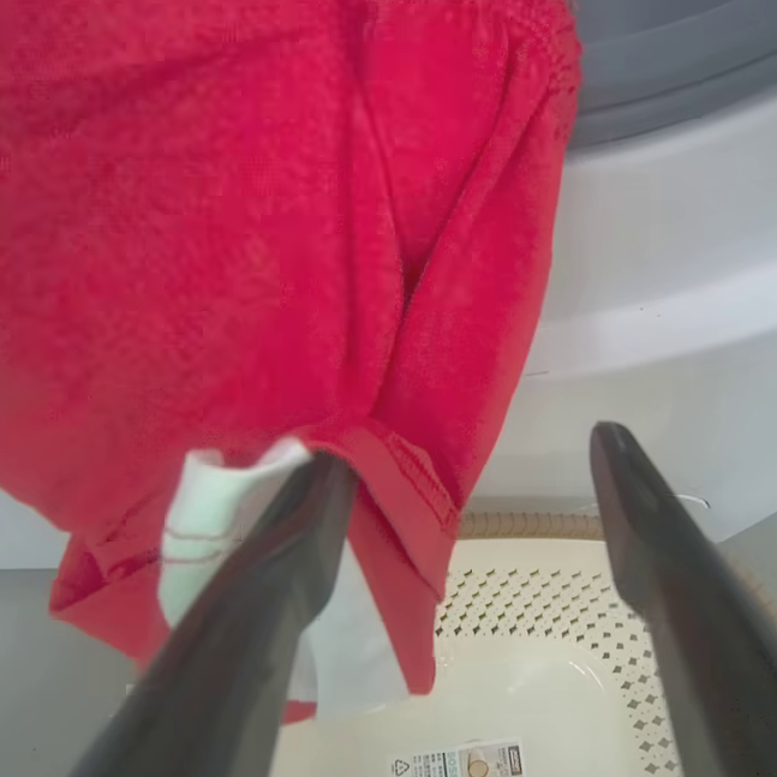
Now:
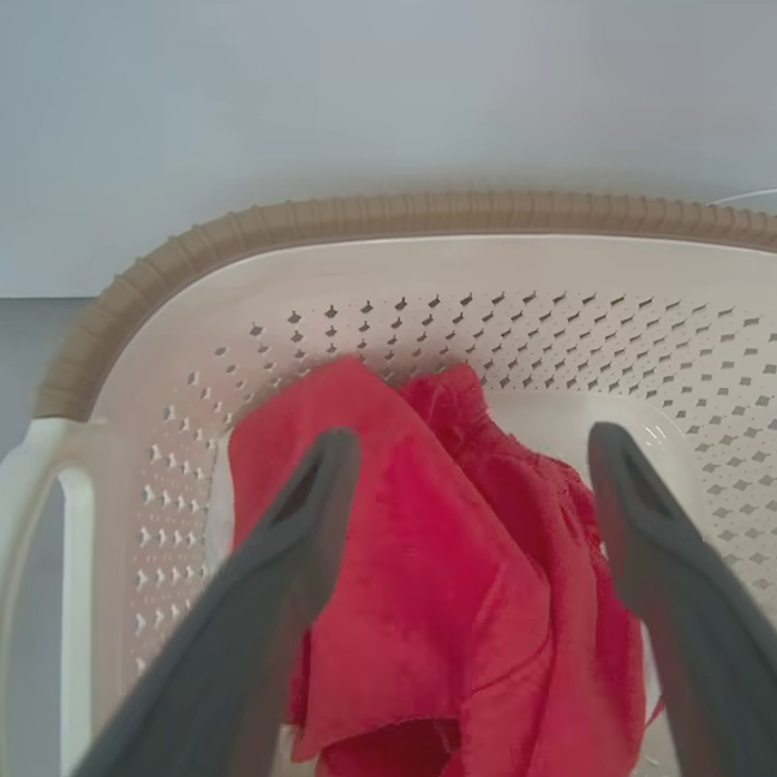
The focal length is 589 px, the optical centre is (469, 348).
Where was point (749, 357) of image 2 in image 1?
hidden
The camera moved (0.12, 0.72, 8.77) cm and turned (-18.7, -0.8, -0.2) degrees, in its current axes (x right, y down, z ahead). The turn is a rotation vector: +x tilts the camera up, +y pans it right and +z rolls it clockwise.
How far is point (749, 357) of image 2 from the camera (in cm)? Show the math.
Same point in image 1: hidden, so can't triangulate
Estimated depth ≈ 23.8 cm
